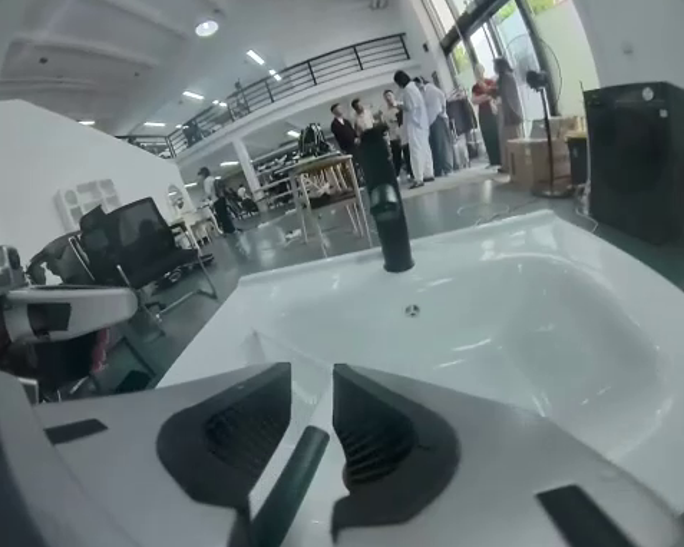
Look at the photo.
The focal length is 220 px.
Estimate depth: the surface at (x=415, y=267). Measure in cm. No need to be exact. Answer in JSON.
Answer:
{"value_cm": 31}
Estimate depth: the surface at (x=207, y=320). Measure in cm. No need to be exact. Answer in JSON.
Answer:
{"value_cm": 128}
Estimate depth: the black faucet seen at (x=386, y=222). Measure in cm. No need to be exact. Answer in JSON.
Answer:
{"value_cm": 28}
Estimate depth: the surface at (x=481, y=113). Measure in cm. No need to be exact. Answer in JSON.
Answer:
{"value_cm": 252}
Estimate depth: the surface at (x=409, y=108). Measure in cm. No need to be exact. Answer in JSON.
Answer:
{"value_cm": 256}
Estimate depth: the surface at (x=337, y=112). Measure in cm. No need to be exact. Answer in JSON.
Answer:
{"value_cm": 335}
